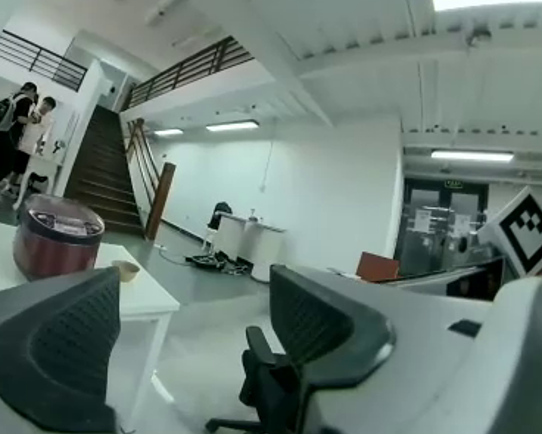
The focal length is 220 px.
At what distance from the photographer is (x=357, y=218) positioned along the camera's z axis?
3029mm

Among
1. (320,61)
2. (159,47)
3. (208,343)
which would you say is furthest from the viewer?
(159,47)

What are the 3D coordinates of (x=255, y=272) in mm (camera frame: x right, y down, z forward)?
(-193, 773, 3148)

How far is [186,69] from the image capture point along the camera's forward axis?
3796mm

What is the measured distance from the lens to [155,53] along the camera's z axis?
18.219ft

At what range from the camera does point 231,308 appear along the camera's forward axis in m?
2.225

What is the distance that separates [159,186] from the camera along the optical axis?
3.142 m

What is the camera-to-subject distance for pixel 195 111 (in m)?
3.711

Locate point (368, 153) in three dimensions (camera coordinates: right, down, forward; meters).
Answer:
(1.370, -0.801, 3.020)

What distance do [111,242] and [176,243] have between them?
1.248 metres

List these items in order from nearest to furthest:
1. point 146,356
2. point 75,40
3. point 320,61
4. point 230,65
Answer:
point 146,356, point 320,61, point 230,65, point 75,40

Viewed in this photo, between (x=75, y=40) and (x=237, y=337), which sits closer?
(x=237, y=337)

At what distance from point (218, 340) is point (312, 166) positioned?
8.515ft

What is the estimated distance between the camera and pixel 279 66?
6.536ft

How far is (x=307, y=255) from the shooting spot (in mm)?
3294

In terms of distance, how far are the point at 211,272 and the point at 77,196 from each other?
233.1cm

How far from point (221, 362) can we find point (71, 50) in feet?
27.329

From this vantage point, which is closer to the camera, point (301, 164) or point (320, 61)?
point (320, 61)

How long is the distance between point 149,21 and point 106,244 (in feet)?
26.032

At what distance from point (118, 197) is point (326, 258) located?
3407 mm

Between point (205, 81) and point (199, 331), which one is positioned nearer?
point (199, 331)

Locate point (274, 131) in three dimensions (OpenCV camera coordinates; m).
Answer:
(0.116, -1.486, 3.794)

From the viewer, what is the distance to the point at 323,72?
208.4cm
